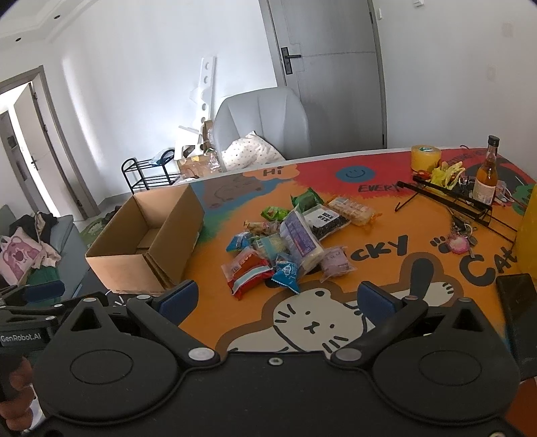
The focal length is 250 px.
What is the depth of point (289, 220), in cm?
42.0
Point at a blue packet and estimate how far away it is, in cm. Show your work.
Position in the image: (239, 241)
Edge pixels: (225, 249), (252, 235)
Size in pixels = sqrt((252 - 225)**2 + (249 - 235)**2) = 30 px
True size ~ 5.2 cm
Depth = focal length * true size / size in pixels = 250 * 5.2 / 30 = 43.3 cm
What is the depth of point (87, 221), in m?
2.449
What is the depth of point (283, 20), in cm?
149.3
